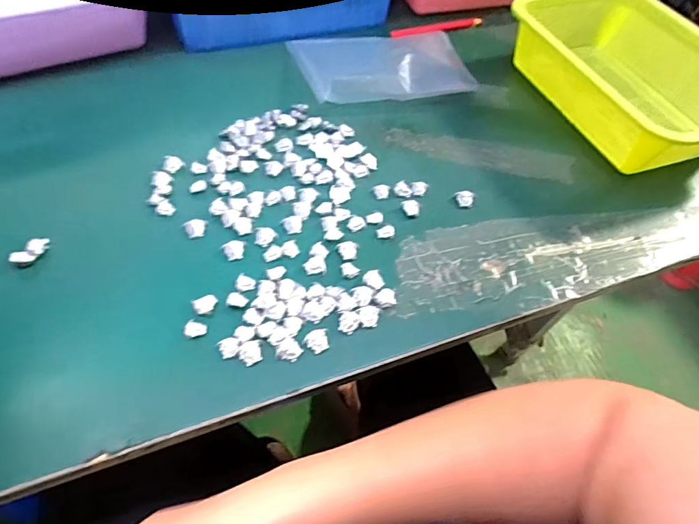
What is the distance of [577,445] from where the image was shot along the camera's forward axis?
23.8 centimetres

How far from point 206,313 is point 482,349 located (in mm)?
964

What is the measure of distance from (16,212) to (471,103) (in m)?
0.478

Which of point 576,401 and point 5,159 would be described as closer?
point 576,401

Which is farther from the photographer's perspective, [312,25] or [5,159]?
[312,25]

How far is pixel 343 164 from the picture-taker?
0.450m

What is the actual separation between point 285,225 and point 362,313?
0.109 meters

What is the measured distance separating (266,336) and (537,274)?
23.9cm

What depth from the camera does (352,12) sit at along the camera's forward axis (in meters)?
0.577

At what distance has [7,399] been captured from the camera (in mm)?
302

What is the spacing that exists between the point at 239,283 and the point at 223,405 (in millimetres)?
95

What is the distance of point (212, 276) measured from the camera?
0.365 metres

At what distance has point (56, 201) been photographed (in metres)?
0.399

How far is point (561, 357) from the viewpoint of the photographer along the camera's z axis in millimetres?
1168

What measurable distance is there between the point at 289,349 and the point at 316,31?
43.5 centimetres

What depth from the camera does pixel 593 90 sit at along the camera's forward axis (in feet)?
1.516

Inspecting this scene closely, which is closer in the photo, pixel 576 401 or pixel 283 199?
pixel 576 401

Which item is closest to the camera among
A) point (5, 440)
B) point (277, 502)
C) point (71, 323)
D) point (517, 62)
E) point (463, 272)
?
point (277, 502)

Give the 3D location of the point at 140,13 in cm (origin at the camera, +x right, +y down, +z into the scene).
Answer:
(-24.1, -28.7, 50.9)

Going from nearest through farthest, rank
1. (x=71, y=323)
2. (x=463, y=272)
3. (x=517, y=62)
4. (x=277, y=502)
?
(x=277, y=502) < (x=71, y=323) < (x=463, y=272) < (x=517, y=62)

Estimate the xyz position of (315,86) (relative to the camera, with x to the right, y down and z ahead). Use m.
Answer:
(-0.038, -0.192, 0.493)

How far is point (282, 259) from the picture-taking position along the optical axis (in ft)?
1.243

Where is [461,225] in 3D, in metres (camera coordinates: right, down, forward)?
(0.104, -0.034, 0.427)
